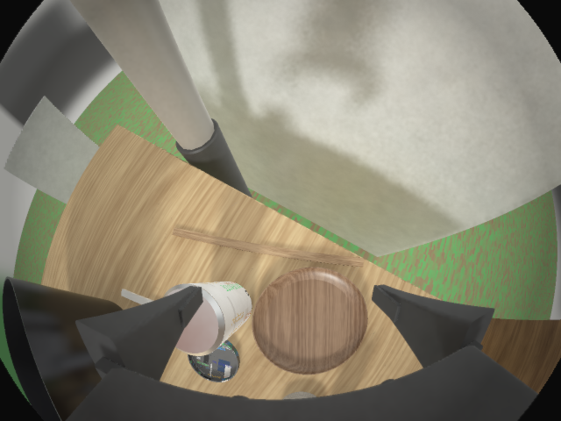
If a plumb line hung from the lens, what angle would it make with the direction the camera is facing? 19 degrees
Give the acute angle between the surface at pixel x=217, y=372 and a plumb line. 90 degrees
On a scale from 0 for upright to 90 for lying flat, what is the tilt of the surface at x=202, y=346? 90 degrees
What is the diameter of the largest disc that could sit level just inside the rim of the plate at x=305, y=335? 15 centimetres
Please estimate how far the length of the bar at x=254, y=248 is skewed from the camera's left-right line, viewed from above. 9 degrees
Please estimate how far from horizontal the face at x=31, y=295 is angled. 88 degrees
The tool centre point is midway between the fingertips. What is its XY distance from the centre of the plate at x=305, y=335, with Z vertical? 6 centimetres
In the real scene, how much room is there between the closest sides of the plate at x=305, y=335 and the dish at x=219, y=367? 4 centimetres
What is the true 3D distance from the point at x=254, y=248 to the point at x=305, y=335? 14 centimetres
